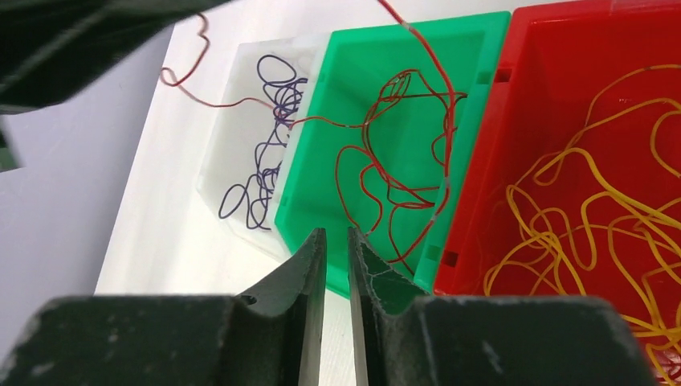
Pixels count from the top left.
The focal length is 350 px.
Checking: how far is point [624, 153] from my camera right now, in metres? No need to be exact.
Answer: Approx. 0.19 metres
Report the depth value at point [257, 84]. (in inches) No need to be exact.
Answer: Approx. 13 inches
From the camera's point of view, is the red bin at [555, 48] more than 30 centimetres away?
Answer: No
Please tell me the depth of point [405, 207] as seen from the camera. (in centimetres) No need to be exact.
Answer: Approx. 26 centimetres
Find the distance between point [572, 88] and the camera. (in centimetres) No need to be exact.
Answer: Approx. 19 centimetres
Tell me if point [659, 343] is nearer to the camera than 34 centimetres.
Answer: Yes
